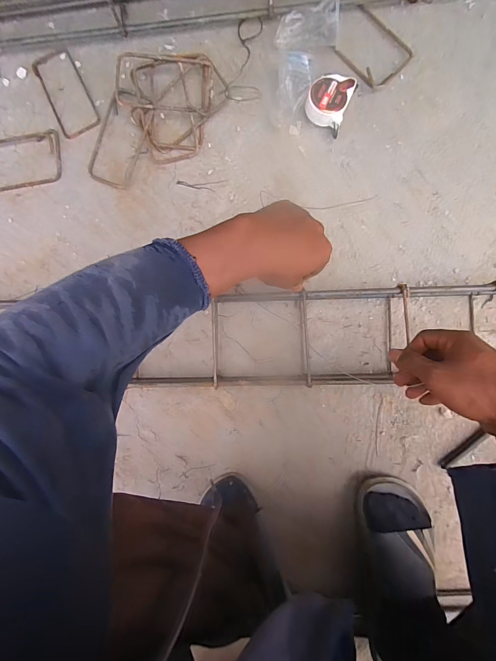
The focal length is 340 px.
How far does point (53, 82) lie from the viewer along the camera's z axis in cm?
57.9

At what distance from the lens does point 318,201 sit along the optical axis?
0.551 m

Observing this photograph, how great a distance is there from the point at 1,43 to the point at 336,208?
635mm

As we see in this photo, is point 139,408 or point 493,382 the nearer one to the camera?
point 493,382

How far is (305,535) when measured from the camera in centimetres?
55.2

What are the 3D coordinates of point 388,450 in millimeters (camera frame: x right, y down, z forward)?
(226, 194, 540)

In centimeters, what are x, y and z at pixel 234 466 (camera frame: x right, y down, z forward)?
(-2.3, 22.3, 55.3)

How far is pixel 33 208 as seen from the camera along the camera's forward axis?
0.574m

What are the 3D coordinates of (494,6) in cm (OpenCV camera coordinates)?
(40.1, -52.8, 54.7)

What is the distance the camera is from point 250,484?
55.1 centimetres

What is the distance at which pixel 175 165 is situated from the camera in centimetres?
56.3

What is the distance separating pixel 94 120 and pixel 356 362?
1.964 ft

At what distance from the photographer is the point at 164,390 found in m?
0.561

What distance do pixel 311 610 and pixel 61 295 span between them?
29.1 centimetres

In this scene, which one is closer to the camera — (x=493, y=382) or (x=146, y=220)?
(x=493, y=382)

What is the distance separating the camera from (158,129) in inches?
22.14

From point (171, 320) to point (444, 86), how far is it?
608 millimetres

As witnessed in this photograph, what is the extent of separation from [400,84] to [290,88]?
7.43 inches

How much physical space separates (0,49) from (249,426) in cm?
77.1

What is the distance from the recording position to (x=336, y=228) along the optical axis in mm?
551
